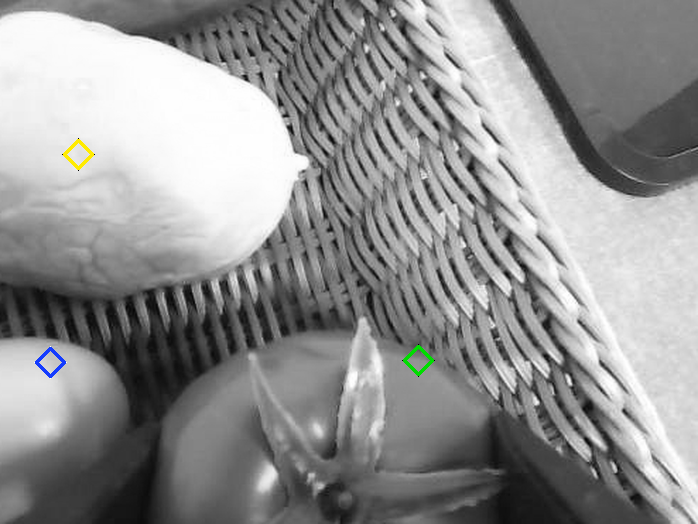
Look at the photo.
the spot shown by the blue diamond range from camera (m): 0.140
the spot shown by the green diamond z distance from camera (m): 0.109
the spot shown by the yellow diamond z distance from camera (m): 0.136
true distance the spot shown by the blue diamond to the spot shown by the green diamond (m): 0.084
